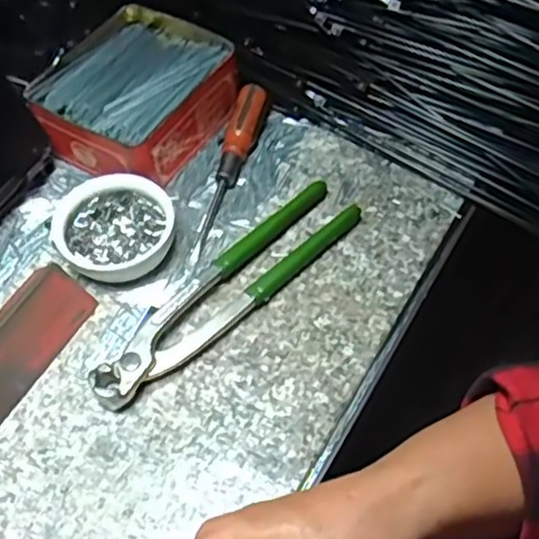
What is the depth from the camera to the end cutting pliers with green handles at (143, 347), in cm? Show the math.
Opposite edges: (106, 408), (351, 205)
True span parallel to the image plane ~ 19.0 cm
Apparent span = sqrt((351 - 106)**2 + (408 - 205)**2) = 318 px
Focal length ~ 700 px
Distance from the camera = focal length * true span / apparent span = 700 * 19.0 / 318 = 41.8 cm
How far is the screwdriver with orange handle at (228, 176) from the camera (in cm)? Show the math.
Opposite edges: (255, 84), (194, 266)
True span parallel to the image plane ~ 12.9 cm
Apparent span = sqrt((255 - 194)**2 + (266 - 84)**2) = 192 px
Distance from the camera = focal length * true span / apparent span = 700 * 12.9 / 192 = 47.0 cm
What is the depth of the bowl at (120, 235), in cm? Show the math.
Opposite edges: (50, 228), (174, 228)
True span parallel to the image plane ~ 7.8 cm
Apparent span = 174 - 50 = 124 px
Distance from the camera = focal length * true span / apparent span = 700 * 7.8 / 124 = 44.0 cm
